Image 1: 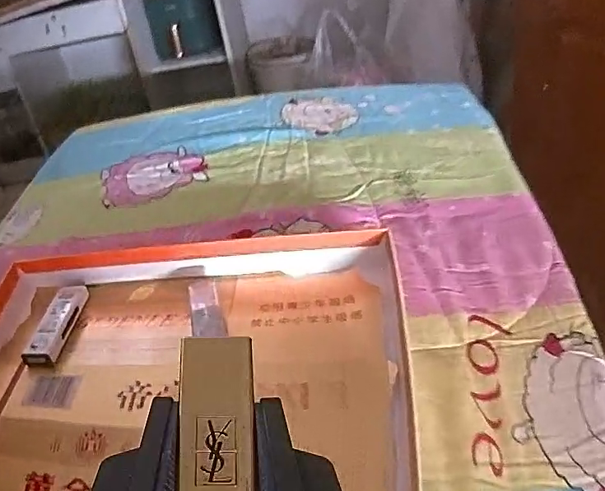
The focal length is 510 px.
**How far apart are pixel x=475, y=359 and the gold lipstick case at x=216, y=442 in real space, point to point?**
23.0cm

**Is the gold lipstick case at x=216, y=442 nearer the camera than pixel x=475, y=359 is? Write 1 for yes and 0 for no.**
1

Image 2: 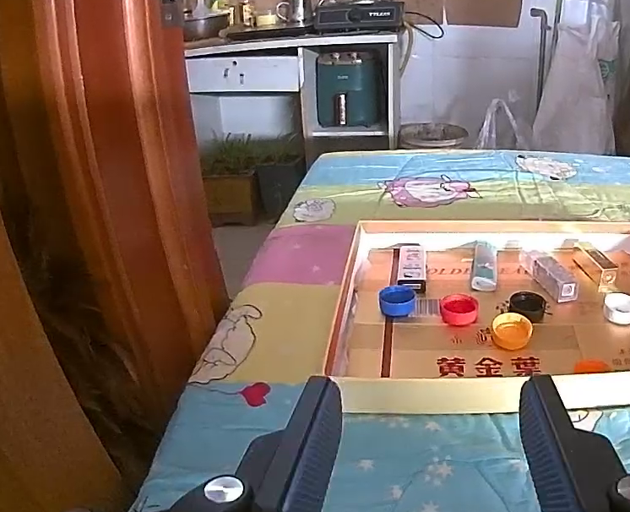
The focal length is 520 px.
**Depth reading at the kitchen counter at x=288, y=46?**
172.2cm

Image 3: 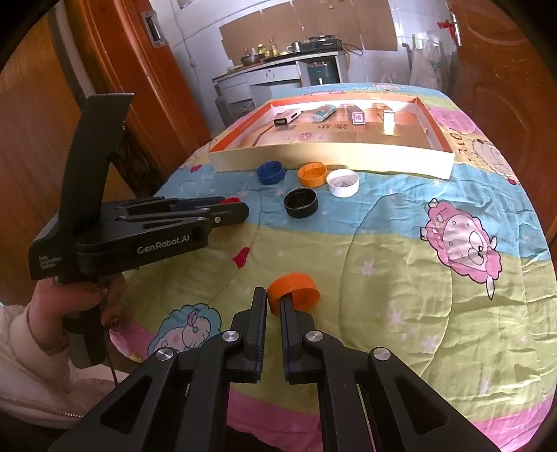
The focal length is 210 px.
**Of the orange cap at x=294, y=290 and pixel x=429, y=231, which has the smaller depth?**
the orange cap at x=294, y=290

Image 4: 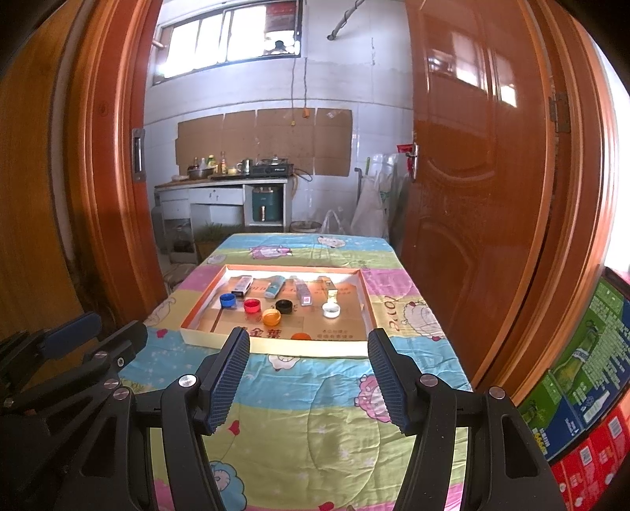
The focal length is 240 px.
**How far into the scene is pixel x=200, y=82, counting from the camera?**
176.3cm

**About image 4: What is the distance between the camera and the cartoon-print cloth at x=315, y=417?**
24.3cm

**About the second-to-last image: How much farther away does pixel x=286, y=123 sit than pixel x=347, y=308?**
21.0cm

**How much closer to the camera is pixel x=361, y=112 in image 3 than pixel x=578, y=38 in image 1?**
42.0cm

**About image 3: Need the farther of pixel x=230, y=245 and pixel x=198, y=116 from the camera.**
pixel x=198, y=116

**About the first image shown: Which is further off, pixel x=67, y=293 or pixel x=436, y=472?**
pixel x=67, y=293

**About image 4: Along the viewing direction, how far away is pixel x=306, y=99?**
185.9cm

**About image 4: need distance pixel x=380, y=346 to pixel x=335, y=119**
232.7cm

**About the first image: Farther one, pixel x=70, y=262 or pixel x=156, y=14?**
pixel x=156, y=14

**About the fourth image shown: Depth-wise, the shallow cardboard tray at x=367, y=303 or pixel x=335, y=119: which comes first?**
the shallow cardboard tray at x=367, y=303

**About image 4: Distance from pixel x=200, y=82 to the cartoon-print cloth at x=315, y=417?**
284.1cm

